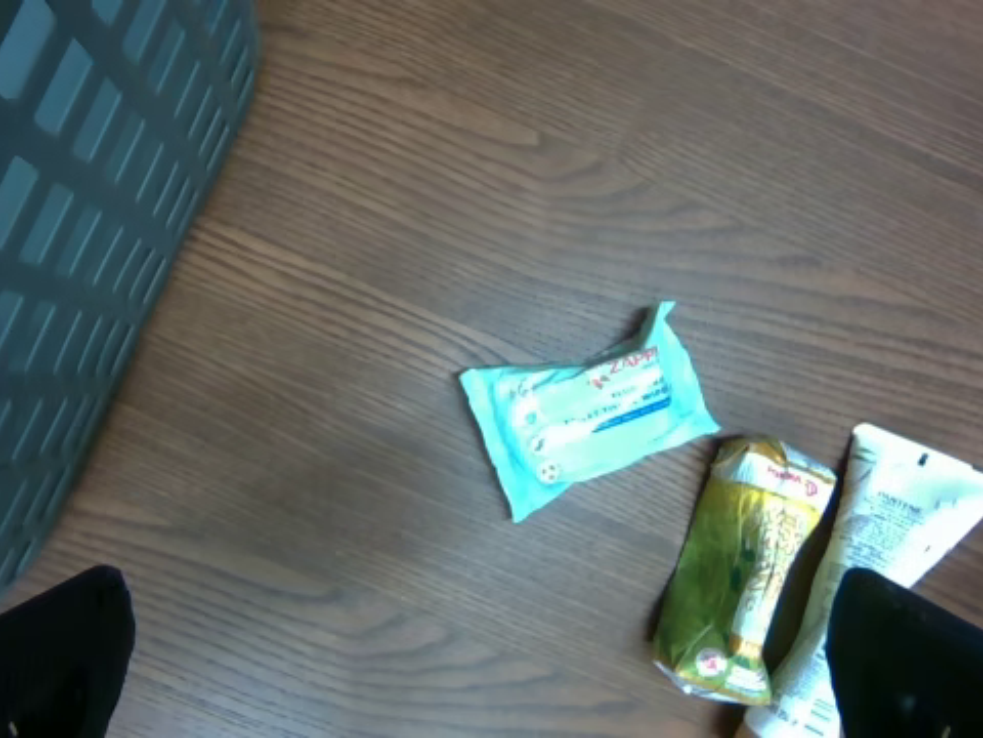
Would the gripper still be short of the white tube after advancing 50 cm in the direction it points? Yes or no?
no

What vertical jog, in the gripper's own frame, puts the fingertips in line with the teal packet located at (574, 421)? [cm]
down 10.6

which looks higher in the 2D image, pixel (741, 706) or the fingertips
the fingertips

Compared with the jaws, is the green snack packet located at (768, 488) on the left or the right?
right

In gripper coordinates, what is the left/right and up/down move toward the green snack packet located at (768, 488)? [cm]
right 15.4, then down 13.3

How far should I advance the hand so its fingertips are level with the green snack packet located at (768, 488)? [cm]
20.9

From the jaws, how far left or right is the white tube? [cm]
right 24.4

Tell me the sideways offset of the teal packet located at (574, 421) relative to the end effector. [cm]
right 5.5

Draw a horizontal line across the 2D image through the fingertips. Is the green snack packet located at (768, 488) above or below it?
above

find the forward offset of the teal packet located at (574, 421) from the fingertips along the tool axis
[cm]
23.2

